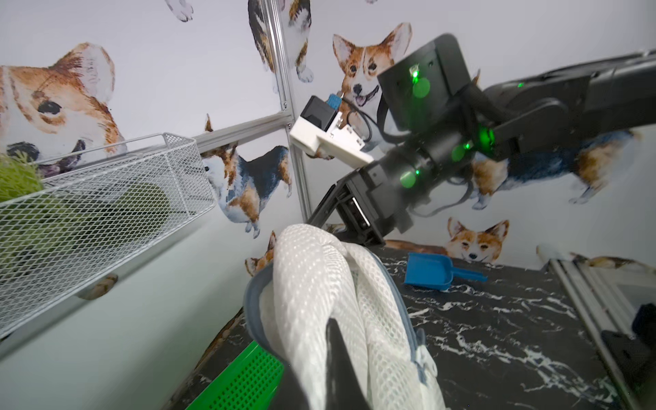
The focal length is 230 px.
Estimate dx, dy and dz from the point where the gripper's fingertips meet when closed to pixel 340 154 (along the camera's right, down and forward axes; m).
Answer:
(0.022, -0.099, 0.163)

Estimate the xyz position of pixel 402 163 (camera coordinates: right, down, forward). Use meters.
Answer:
(0.079, -0.034, 0.221)

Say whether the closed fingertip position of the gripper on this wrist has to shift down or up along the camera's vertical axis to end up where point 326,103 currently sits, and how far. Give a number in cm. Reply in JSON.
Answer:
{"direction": "up", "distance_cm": 14.7}

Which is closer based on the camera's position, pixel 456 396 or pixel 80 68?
pixel 80 68

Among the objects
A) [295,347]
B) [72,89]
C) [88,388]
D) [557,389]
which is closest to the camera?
[295,347]

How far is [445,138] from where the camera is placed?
22.8 centimetres

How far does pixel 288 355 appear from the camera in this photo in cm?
7.1

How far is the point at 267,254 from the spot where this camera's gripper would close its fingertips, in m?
0.655

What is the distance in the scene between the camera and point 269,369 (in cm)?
42.0

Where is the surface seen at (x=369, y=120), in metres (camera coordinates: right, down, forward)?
(0.145, -0.221, 0.679)

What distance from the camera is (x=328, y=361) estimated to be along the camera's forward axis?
0.071 m

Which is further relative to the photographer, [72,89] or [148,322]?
[148,322]

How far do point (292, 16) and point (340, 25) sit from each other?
150 millimetres

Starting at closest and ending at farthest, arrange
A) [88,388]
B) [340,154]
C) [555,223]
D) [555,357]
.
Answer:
1. [340,154]
2. [88,388]
3. [555,357]
4. [555,223]

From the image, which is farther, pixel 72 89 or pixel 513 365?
pixel 513 365

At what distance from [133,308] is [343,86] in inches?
27.06

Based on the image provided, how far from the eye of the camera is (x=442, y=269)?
64.1cm

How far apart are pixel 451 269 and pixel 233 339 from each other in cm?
58.5

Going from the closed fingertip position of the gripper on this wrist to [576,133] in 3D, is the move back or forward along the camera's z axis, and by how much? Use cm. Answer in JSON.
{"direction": "forward", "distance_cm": 11.6}

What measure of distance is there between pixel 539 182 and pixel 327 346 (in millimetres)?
732

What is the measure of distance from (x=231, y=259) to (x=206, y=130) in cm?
30.4

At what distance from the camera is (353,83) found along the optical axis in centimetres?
65.8

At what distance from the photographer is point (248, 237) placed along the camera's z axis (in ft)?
2.124

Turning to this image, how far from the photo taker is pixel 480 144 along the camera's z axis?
23.1cm

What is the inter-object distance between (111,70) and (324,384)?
0.514m

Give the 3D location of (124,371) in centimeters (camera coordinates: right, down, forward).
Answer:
(-33.8, 27.7, 39.5)

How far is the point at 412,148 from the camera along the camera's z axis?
231mm
